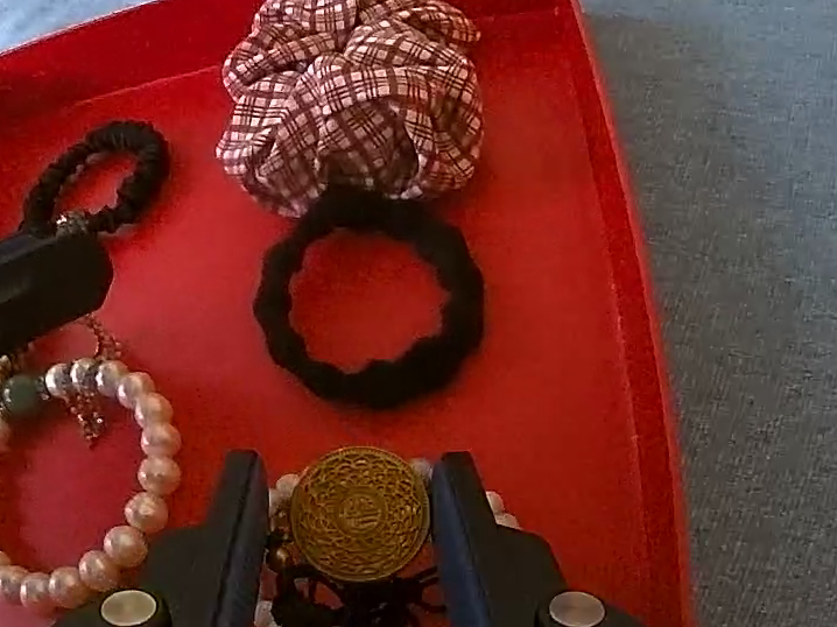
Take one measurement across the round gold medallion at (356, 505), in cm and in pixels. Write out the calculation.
True size ≈ 2.4 cm
Endpoints: (356, 446), (356, 583)
Size in pixels = 583 − 446 = 137 px
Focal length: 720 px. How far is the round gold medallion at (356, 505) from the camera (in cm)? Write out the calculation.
Depth = focal length × true size / size in pixels = 720 × 2.4 / 137 = 12.6 cm
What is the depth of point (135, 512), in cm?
15.0
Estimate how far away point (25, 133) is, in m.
0.270
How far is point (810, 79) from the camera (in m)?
0.174
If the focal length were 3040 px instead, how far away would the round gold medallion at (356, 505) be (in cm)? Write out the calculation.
Depth = focal length × true size / size in pixels = 3040 × 2.4 / 137 = 53.3 cm
